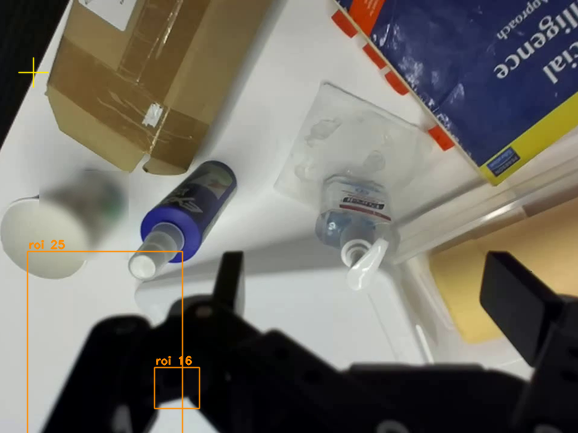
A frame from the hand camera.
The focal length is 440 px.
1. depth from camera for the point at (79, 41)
About 0.392 m.
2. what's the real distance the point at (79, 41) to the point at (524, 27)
Roughly 0.375 m.
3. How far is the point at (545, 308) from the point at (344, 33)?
0.340 m or so.
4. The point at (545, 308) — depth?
0.126 m or so.
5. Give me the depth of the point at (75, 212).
It's about 0.404 m away.
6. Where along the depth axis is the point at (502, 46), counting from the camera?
0.360 m, roughly.
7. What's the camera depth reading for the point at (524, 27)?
Estimated at 0.352 m.
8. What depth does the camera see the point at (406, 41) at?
0.365 m.
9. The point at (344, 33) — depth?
Approximately 0.405 m.
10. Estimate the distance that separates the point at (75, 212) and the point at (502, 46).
It comes to 0.394 m.
